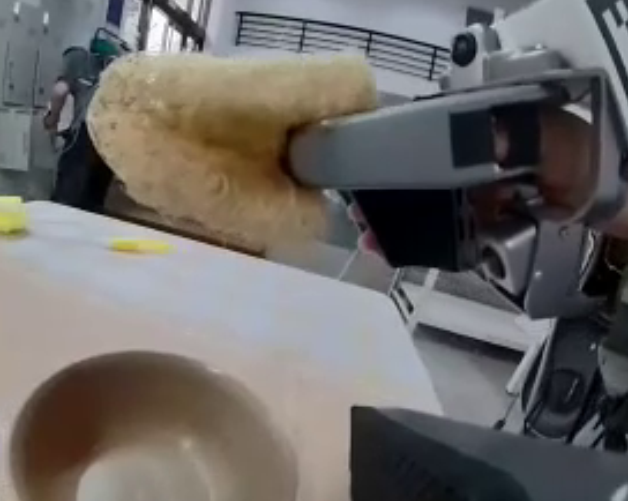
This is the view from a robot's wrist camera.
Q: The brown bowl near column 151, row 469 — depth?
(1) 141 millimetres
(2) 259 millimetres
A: 1
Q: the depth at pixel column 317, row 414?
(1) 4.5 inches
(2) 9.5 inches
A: 2
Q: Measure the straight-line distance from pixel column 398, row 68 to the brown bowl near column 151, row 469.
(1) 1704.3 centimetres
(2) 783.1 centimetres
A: 2
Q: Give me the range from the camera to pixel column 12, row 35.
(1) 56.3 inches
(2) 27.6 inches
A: 1
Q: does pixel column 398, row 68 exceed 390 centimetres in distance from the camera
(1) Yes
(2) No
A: 1
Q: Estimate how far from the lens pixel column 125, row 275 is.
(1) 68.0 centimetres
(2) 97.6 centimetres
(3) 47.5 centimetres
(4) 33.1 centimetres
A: 4
